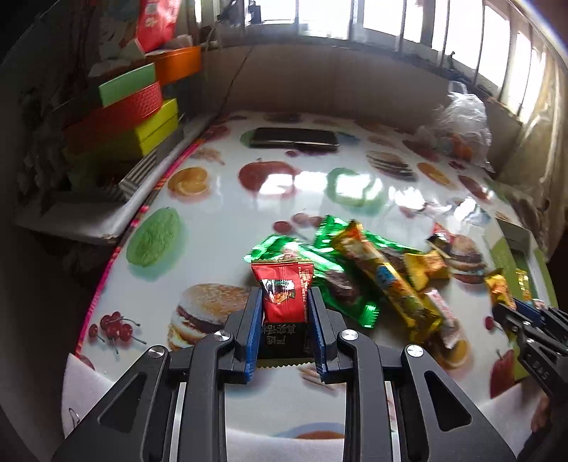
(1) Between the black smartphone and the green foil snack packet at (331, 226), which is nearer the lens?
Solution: green foil snack packet
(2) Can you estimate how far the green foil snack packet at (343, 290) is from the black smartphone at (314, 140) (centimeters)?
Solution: 30.1
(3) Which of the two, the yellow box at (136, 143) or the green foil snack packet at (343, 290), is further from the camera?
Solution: yellow box
